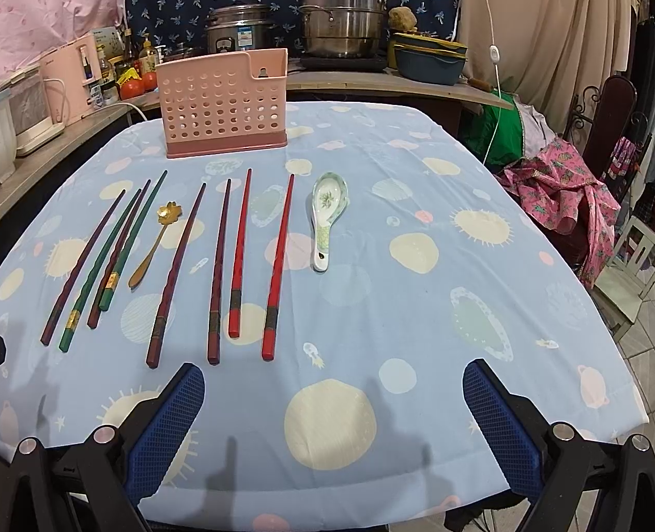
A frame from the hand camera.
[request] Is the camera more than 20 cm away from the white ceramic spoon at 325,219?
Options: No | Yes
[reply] Yes
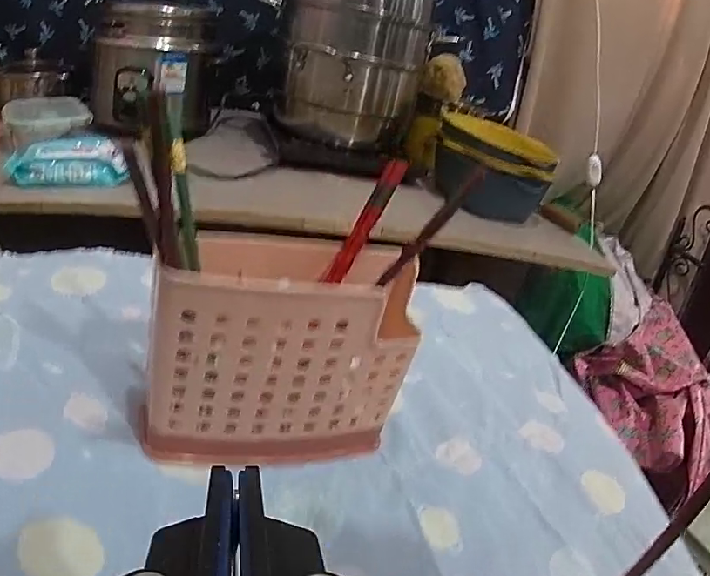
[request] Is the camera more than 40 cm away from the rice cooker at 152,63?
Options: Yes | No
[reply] Yes
